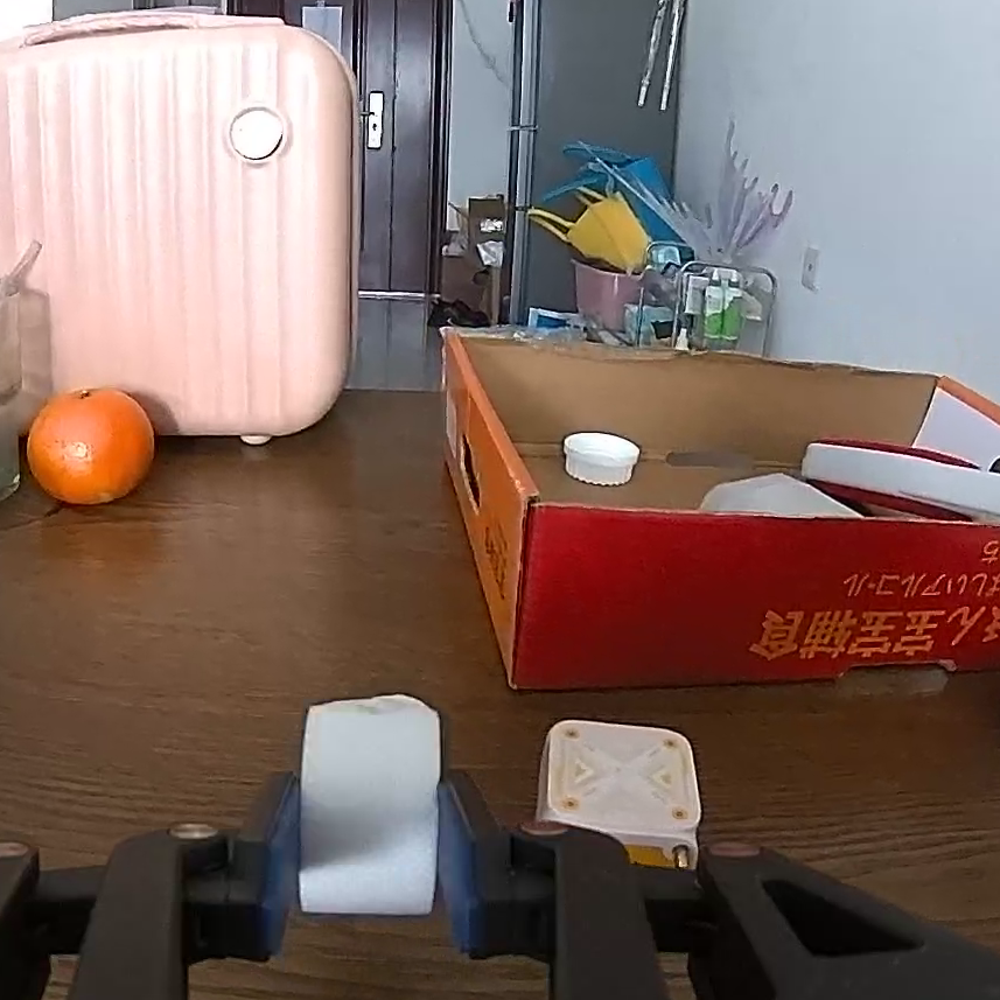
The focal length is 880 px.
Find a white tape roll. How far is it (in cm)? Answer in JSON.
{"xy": [372, 756], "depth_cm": 14.5}
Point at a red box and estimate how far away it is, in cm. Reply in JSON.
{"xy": [606, 587], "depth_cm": 27.0}
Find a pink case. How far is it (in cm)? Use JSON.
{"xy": [177, 155], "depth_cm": 39.8}
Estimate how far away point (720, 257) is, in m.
2.013
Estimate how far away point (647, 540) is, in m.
0.261
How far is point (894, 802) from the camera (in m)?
0.238
